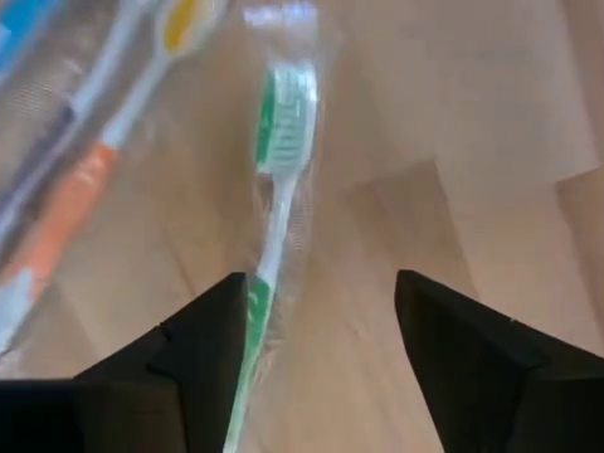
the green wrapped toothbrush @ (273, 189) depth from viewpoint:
128 mm
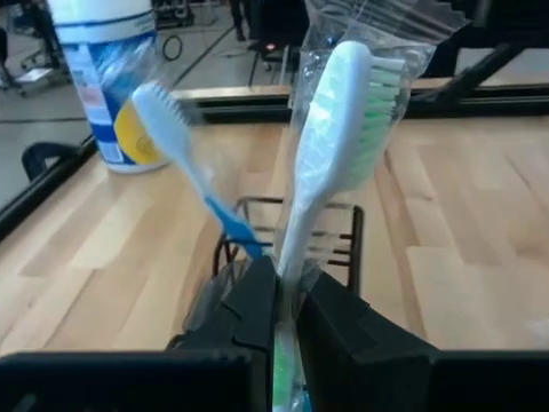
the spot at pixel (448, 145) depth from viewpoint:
495 mm
